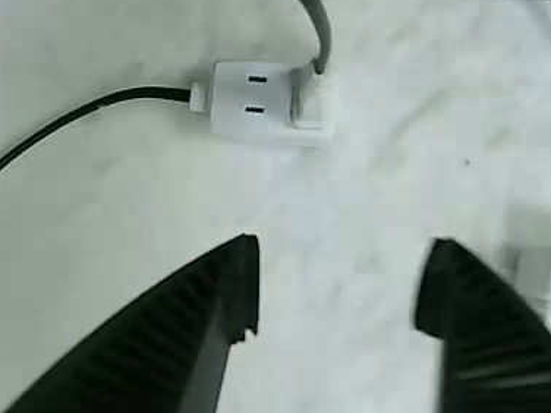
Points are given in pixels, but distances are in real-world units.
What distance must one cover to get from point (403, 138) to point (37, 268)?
149 mm

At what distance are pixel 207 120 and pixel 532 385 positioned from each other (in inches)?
7.44

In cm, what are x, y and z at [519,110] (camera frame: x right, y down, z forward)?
(9.6, -3.8, 25.9)

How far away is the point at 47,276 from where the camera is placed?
0.26m

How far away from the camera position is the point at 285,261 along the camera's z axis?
10.12 inches

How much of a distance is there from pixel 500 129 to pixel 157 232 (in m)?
0.14

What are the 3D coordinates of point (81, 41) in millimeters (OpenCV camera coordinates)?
(-77, -65, 261)

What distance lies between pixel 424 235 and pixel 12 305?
0.16 meters

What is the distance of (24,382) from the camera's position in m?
0.26

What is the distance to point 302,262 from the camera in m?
0.26

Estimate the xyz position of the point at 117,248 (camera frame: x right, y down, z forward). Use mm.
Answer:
(-60, 16, 258)

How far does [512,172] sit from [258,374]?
0.409ft

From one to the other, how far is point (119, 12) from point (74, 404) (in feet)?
0.67

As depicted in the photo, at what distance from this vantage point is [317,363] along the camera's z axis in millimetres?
256

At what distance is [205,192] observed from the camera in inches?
10.20

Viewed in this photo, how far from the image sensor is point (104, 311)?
258 millimetres

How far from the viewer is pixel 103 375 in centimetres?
9.6

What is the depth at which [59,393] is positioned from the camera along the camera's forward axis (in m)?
0.09
